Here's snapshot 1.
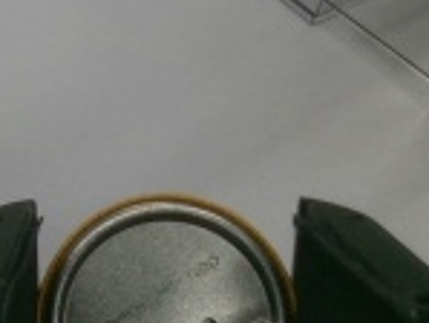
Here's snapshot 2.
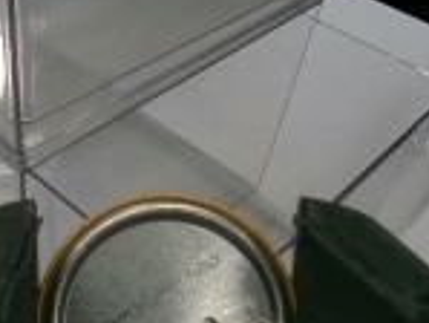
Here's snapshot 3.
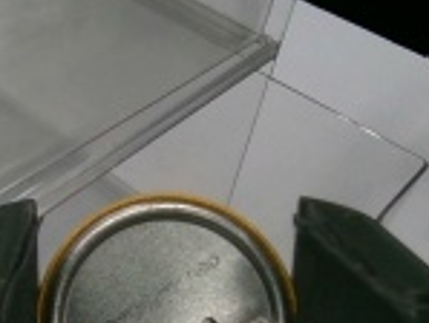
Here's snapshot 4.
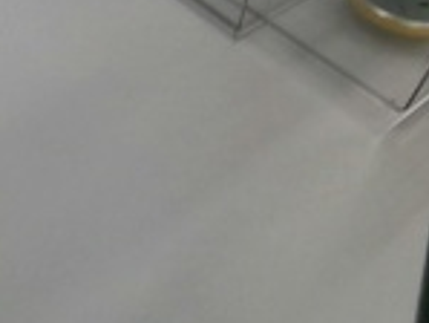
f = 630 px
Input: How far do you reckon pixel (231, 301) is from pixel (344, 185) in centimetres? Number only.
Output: 5.6
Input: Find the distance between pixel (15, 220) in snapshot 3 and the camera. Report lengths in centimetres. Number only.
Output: 9.2
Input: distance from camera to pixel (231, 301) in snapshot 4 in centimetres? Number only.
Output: 16.9
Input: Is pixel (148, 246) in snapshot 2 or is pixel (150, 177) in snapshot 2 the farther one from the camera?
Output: pixel (150, 177) in snapshot 2
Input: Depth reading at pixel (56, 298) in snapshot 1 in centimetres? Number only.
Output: 9.7
